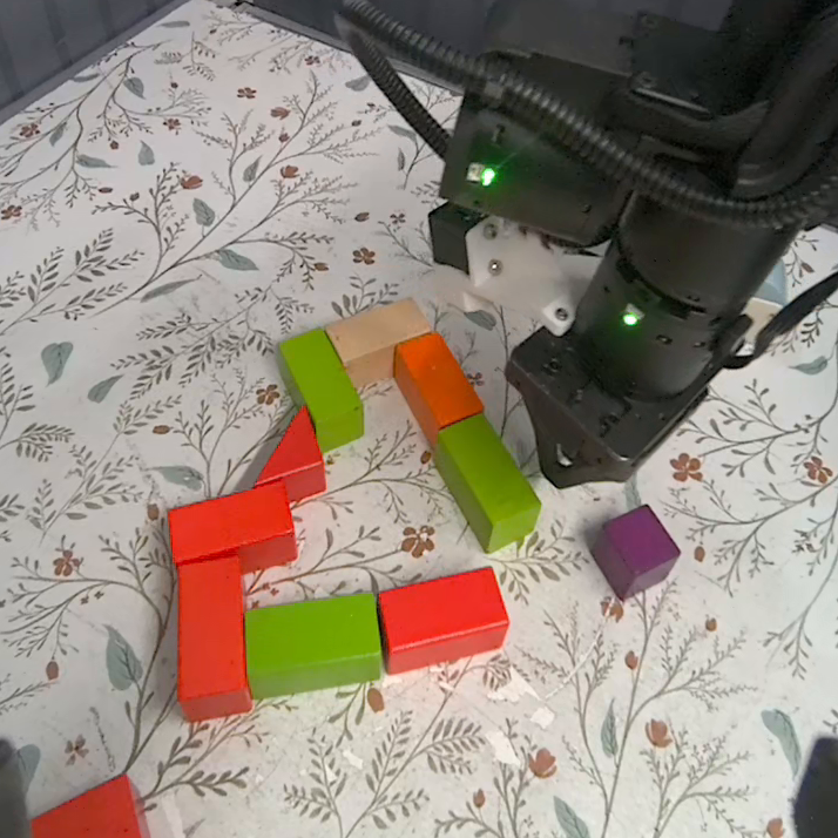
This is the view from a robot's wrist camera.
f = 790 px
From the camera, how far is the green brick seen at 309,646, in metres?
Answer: approx. 0.355 metres
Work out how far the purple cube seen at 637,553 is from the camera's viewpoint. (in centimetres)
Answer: approx. 39.2 centimetres
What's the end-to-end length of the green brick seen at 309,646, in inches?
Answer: approx. 2.3 inches
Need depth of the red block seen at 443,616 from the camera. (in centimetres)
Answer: approx. 36.7 centimetres
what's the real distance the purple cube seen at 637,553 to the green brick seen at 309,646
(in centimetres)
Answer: approx. 16.5 centimetres
